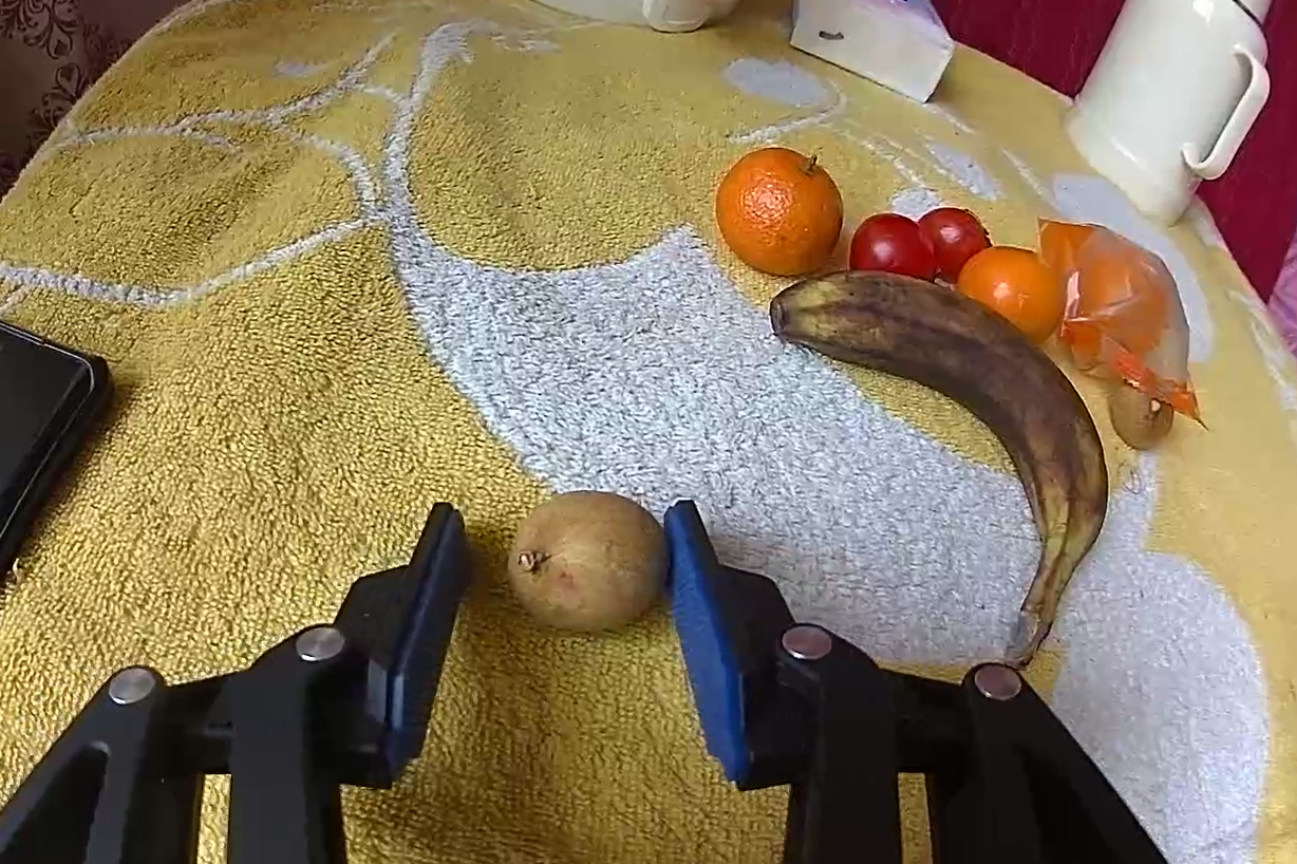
Starting at the middle of the photo, does the path to the orange plastic bag at pixel column 1106, row 288 head towards or away from the right border?
1. away from 2. towards
Answer:
2
Seen through the back of a slide of this image, which side holds the yellow towel at pixel column 378, row 230, left or right?
1. right 2. left
Answer:
1
If the browned banana at pixel column 900, row 326 were slid straight up to the top edge of the photo, would it still be in the left half?
1. yes 2. no
Answer:
2
When a scanner sweeps this picture from top to bottom, does it reach the small brown fruit at pixel column 589, row 560 later than the browned banana at pixel column 900, row 326?
1. no 2. yes
Answer:
2
To centre the orange plastic bag at pixel column 1106, row 288, which direction would be productive to pan, left or right?
1. left 2. right
Answer:
2
To move the view from the browned banana at pixel column 900, row 326 over to the small brown fruit at pixel column 589, row 560, should the camera pan right or left?
1. right 2. left
Answer:
2
